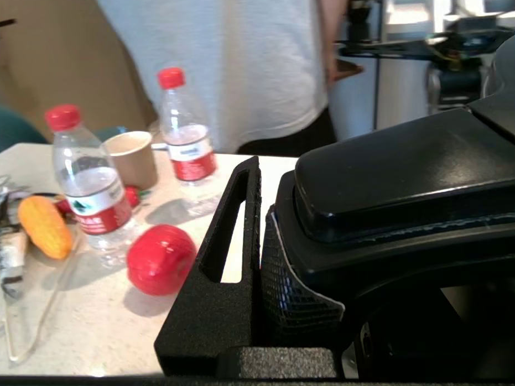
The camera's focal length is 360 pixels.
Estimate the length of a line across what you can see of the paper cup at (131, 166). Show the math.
Physical size ≈ 9.3 cm
Opposite edges: (126, 132), (134, 186)
Size in the image = √((134 - 126)² + (186 - 132)²) = 55 px
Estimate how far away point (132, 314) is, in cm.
40.4
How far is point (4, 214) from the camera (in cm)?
54.9
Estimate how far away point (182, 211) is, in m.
0.557
